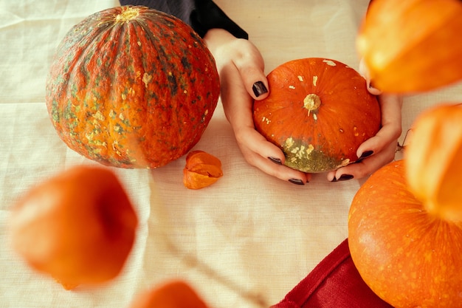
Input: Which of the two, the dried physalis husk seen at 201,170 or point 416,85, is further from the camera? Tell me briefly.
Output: I think the dried physalis husk seen at 201,170.
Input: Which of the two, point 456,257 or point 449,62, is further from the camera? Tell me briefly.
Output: I think point 456,257.
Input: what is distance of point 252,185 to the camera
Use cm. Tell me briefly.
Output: 77 centimetres, roughly.
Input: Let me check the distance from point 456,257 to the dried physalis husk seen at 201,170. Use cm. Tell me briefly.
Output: My estimate is 28 centimetres.
